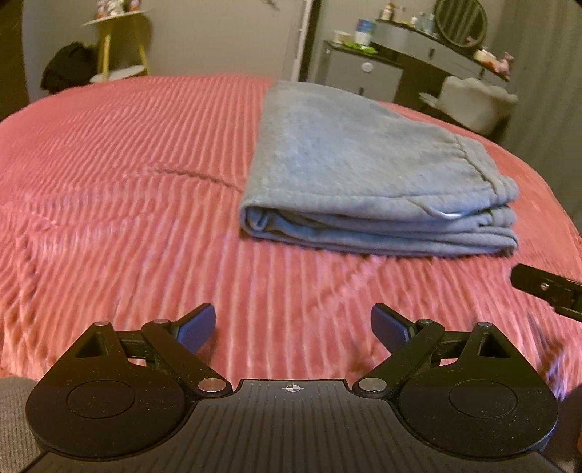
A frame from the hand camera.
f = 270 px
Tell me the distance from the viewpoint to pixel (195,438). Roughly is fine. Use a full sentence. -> Pixel (195,438) appears at a camera distance of 44 mm.
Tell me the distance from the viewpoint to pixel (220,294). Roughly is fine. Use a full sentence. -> Pixel (220,294) appears at a camera distance of 183 mm.
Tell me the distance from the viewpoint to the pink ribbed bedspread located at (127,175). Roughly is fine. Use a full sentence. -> The pink ribbed bedspread located at (127,175) appears at a camera distance of 254 mm.
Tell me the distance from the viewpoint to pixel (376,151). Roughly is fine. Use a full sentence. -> Pixel (376,151) appears at a camera distance of 297 mm.
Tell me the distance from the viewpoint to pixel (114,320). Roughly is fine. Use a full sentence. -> Pixel (114,320) appears at a camera distance of 149 mm.
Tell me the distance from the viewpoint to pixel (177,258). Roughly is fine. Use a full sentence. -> Pixel (177,258) appears at a camera distance of 197 mm.
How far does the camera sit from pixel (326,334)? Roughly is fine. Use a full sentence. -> Pixel (326,334) appears at a camera distance of 176 mm.
